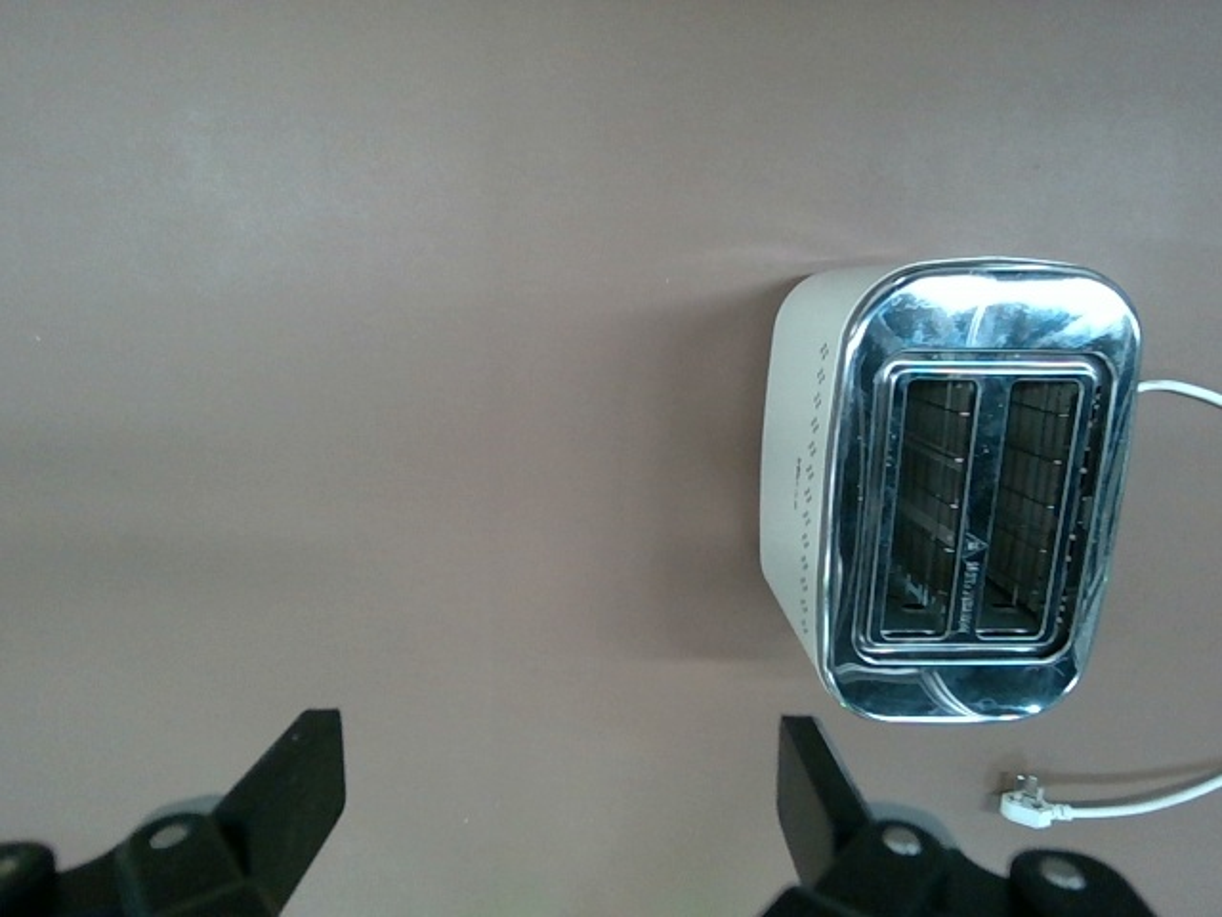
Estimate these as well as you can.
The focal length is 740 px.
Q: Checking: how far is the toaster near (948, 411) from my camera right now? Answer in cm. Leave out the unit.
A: 38.3
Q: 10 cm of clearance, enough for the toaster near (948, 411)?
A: Nope.
